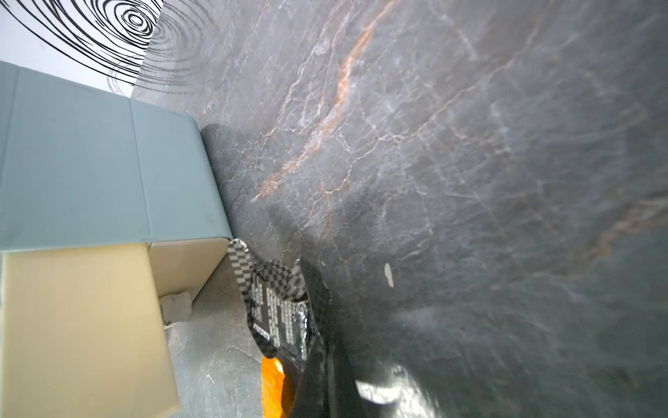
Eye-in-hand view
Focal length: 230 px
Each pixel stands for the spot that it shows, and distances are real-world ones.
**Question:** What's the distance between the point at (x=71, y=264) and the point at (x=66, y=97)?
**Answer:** approximately 11.3 centimetres

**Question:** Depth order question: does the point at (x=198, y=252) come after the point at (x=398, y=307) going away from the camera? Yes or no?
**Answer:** yes

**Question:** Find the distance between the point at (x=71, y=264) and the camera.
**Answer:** approximately 11.3 centimetres

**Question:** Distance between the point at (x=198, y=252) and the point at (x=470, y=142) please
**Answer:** approximately 17.4 centimetres

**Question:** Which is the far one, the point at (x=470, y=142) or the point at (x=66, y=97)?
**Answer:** the point at (x=66, y=97)

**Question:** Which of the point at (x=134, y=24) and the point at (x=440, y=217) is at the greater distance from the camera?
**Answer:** the point at (x=134, y=24)

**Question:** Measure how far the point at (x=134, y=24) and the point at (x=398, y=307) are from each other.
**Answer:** approximately 59.5 centimetres

